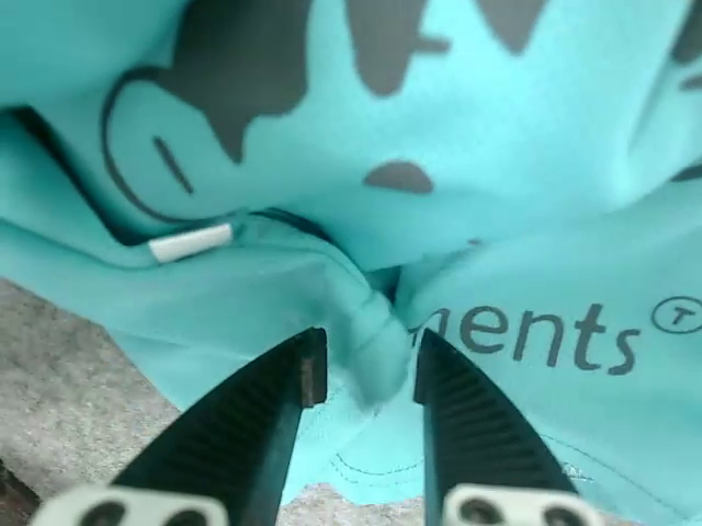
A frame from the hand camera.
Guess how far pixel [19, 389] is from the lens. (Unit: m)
0.172 meters.
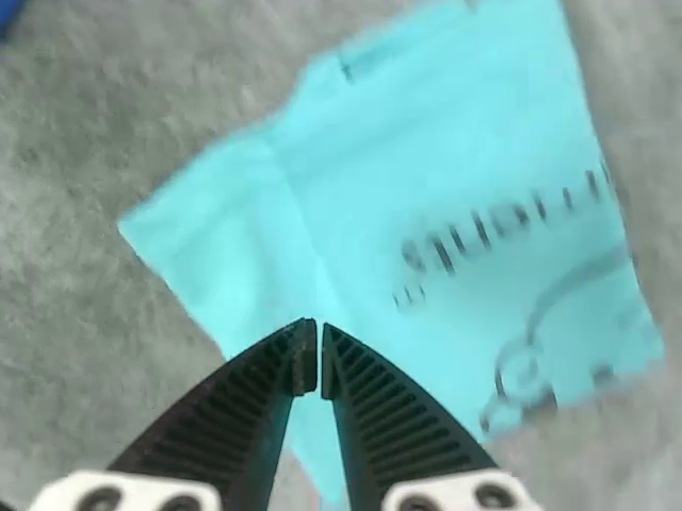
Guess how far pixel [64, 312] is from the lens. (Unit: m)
0.201 meters.
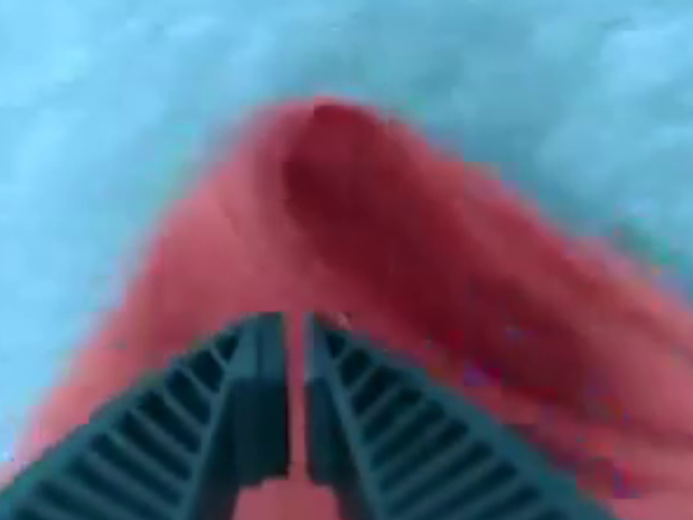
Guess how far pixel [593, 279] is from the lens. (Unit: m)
0.159 meters.
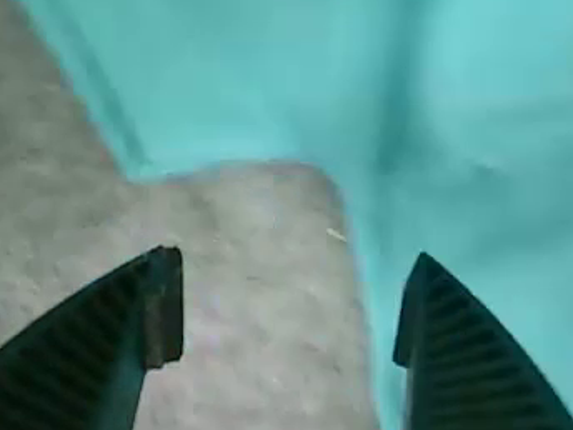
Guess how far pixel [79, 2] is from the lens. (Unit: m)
0.147 meters.
